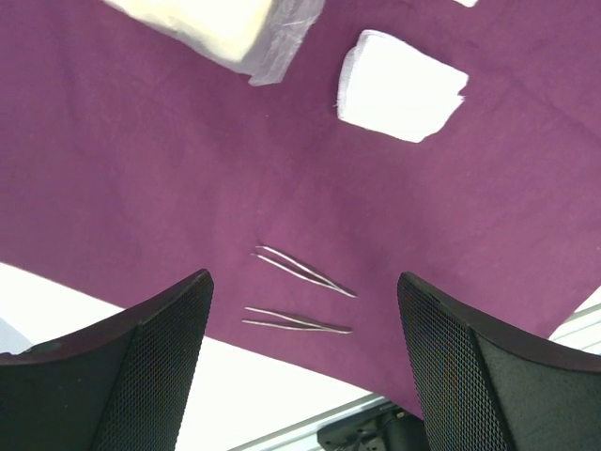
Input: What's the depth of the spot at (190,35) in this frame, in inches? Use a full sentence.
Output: Along the camera's viewing axis, the spot at (190,35) is 8.3 in out.
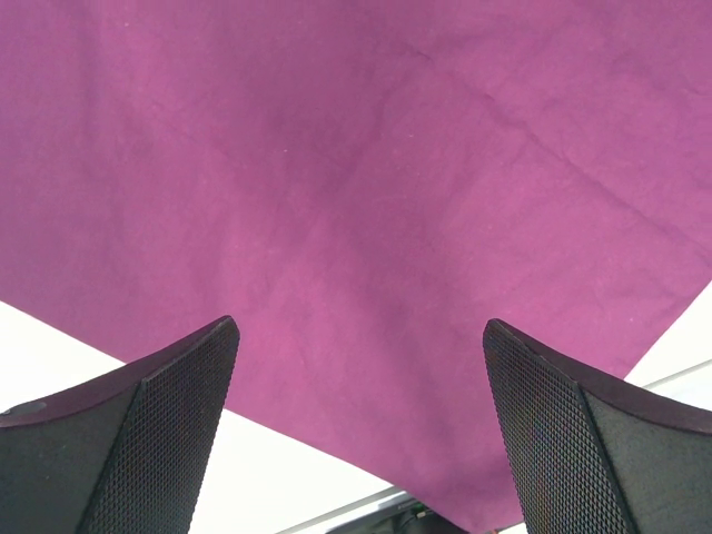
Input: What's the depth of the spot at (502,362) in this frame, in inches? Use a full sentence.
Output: Along the camera's viewing axis, the spot at (502,362) is 5.2 in out.
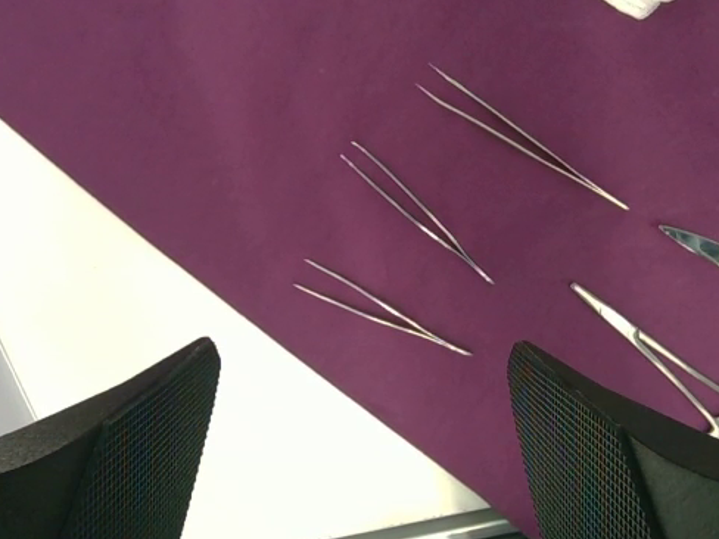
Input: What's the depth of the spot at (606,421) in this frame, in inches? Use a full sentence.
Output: Along the camera's viewing axis, the spot at (606,421) is 3.5 in out.
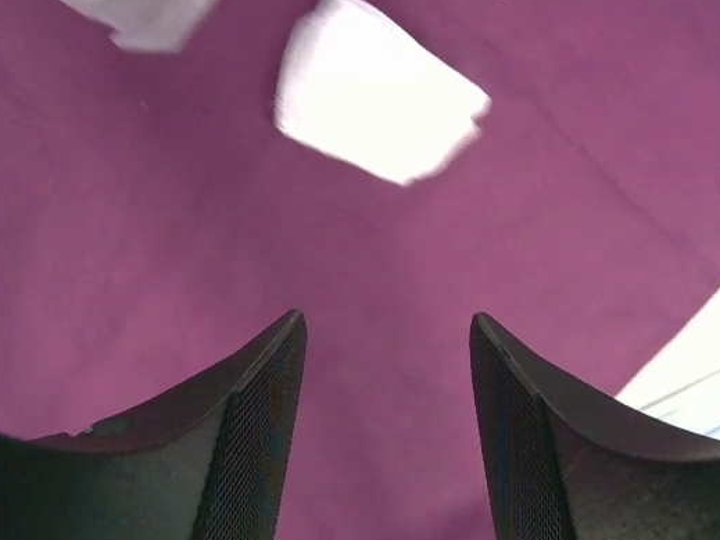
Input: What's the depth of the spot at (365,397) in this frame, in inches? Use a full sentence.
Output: Along the camera's viewing axis, the spot at (365,397) is 11.9 in out.
